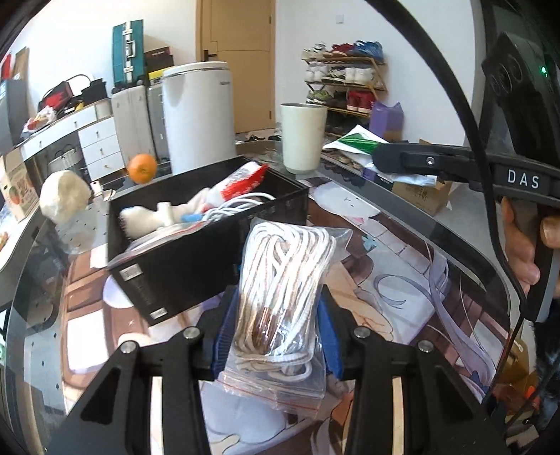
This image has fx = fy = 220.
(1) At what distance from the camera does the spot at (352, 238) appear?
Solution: 25.3 cm
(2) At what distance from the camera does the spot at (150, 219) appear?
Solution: 20.5 cm
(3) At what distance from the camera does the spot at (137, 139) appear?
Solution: 142.3 cm
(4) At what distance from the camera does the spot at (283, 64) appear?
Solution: 200.7 cm
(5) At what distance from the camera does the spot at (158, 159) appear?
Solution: 162.8 cm
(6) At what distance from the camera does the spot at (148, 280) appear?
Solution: 13.2 cm
